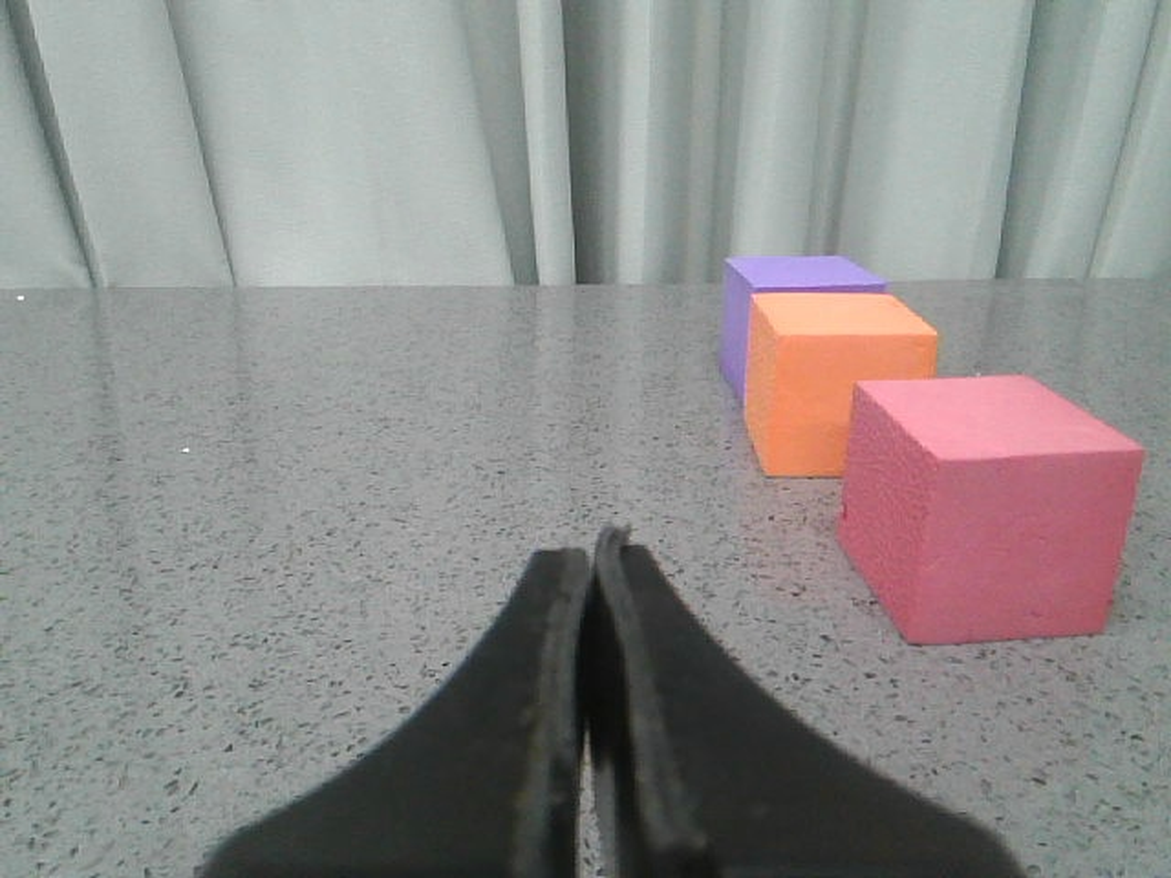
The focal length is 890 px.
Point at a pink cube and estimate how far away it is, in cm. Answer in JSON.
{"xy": [990, 492], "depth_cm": 23.8}
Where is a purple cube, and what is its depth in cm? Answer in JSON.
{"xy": [751, 275], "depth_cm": 42.5}
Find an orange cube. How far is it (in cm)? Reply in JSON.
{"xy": [815, 342], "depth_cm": 33.6}
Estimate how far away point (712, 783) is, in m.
0.066
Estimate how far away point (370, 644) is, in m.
0.260
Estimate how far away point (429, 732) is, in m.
0.074
